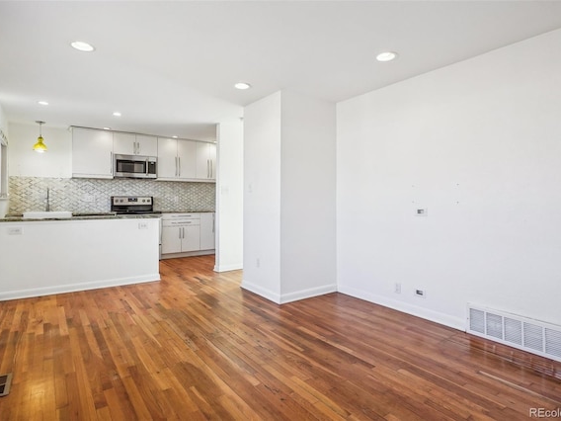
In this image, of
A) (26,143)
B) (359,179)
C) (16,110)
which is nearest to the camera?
(359,179)

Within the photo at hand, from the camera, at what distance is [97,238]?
4.38 m

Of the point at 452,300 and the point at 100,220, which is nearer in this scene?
the point at 452,300

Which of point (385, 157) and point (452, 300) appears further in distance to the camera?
point (385, 157)

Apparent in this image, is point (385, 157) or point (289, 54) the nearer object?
point (289, 54)

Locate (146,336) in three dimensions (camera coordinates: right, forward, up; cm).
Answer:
(-116, 283, -109)

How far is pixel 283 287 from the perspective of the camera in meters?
3.79

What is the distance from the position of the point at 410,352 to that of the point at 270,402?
4.11 feet

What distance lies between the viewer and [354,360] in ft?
7.98

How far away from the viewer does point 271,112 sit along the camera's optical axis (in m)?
3.89

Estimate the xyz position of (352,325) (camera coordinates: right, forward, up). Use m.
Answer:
(0.68, 3.11, -1.09)

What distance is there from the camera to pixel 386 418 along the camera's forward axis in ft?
5.82

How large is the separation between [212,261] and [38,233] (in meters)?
2.99

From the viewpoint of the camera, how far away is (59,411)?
1.80 meters

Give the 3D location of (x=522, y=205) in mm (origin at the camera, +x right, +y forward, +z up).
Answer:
(1931, 2636, 43)

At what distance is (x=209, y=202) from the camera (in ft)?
25.3

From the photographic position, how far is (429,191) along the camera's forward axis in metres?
3.25

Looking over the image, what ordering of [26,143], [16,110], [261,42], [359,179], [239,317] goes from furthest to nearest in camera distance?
1. [26,143]
2. [16,110]
3. [359,179]
4. [239,317]
5. [261,42]

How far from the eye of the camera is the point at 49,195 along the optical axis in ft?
19.4

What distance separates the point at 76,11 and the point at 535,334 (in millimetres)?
4066

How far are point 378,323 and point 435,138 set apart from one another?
1.87 m

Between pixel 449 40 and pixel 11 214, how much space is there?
22.1 ft

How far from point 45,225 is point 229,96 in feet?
9.09
